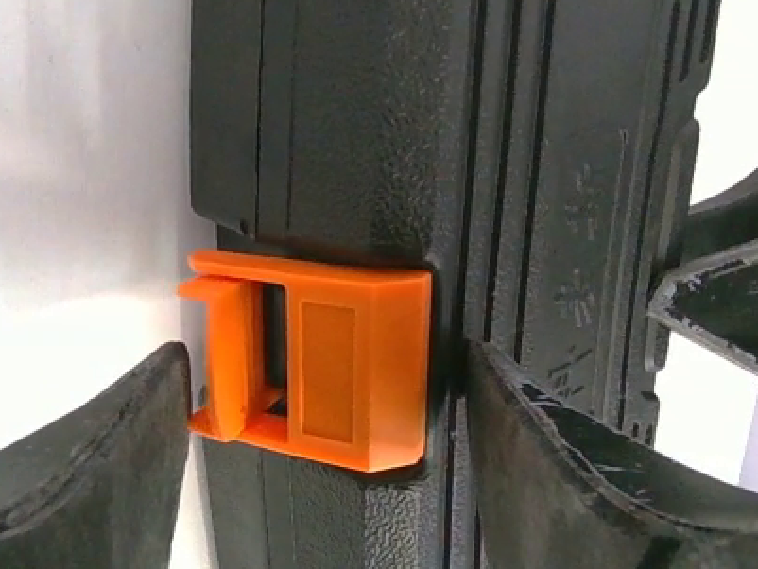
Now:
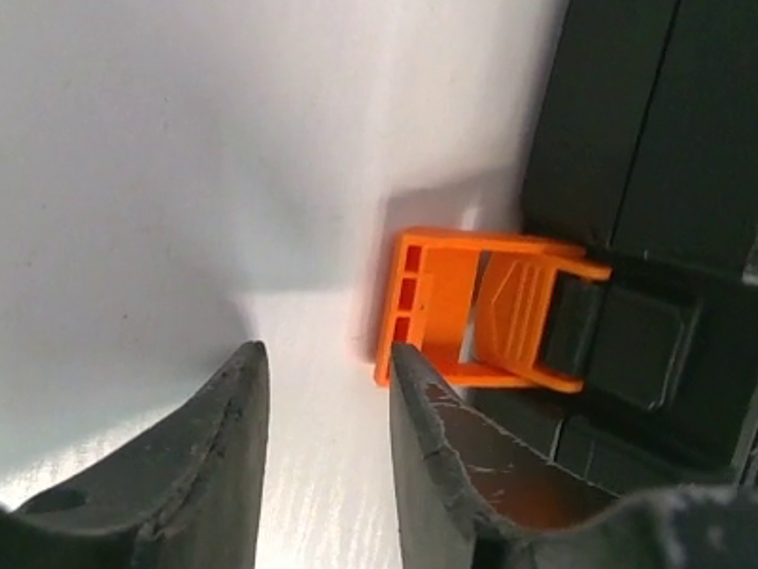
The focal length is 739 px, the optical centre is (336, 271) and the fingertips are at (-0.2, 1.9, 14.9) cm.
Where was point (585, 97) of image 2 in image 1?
[219, 64]
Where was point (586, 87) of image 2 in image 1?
[219, 53]
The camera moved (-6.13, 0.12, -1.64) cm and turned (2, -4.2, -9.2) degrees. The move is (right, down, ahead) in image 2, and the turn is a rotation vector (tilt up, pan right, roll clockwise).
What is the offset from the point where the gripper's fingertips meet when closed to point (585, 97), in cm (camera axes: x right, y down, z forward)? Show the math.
In image 1: (219, 64)
Lens distortion: small
With the camera's turn undone = (219, 64) rotated by (-2, 4.2, 9.2) degrees = (306, 81)
Disparity in x = 306 - 585 = -279 px
Pixels from centre = 306 - 336 = -30 px
Depth = (focal length * move right - pixels from centre * move ahead) / disparity = (739 * (-6.13) - (-30) * (-1.64)) / (-279) = (-4530.07 - 49.2) / (-279) = -4579.27 / (-279) = 16.4 cm
Right of the camera = (x - centre x) * depth / focal length = (585 - 336) * 16.4 / 739 = 5.5 cm
Down from the camera = (y - centre y) * depth / focal length = (97 - 271) * 16.4 / 739 = -3.9 cm
Offset = (right, down, depth) - fingertips = (5.5, -3.9, 16.4) - (-0.2, 1.9, 14.9) = (5.7, -5.8, 1.5) cm
Would the fingertips close on that exact spot? no
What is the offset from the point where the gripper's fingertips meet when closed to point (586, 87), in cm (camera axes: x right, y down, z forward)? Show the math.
In image 1: (219, 53)
Lens distortion: small
With the camera's turn undone = (219, 53) rotated by (-2, 4.2, 9.2) degrees = (308, 71)
Disparity in x = 308 - 586 = -278 px
Pixels from centre = 308 - 336 = -28 px
Depth = (focal length * move right - pixels from centre * move ahead) / disparity = (739 * (-6.13) - (-28) * (-1.64)) / (-278) = (-4530.07 - 45.92) / (-278) = -4575.99 / (-278) = 16.5 cm
Right of the camera = (x - centre x) * depth / focal length = (586 - 336) * 16.5 / 739 = 5.6 cm
Down from the camera = (y - centre y) * depth / focal length = (87 - 271) * 16.5 / 739 = -4.1 cm
Offset = (right, down, depth) - fingertips = (5.6, -4.1, 16.5) - (-0.2, 1.9, 14.9) = (5.8, -6.0, 1.6) cm
Would the fingertips close on that exact spot? no
